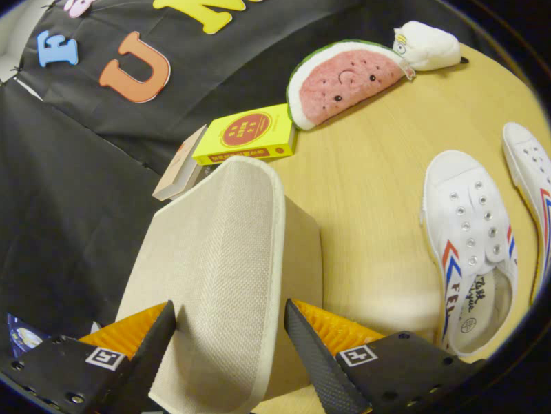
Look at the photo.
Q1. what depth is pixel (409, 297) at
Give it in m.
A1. Approx. 0.187 metres.

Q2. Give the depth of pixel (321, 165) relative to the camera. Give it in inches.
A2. Approx. 15.9 inches.

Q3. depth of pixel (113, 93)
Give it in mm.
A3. Approx. 645 millimetres.

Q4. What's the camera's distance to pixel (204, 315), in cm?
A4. Approx. 11.4 centimetres.

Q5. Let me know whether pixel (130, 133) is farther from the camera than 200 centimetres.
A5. No.

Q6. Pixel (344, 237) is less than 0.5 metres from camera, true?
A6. Yes.

